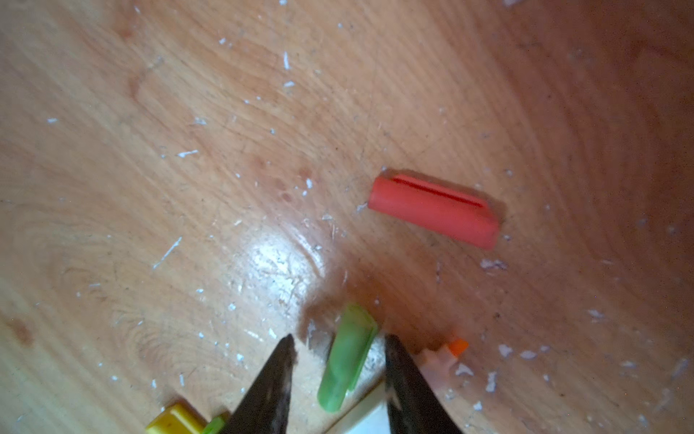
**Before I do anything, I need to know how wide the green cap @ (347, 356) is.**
14 millimetres

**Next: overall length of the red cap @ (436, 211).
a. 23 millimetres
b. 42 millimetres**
b

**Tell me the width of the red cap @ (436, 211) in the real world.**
14 millimetres

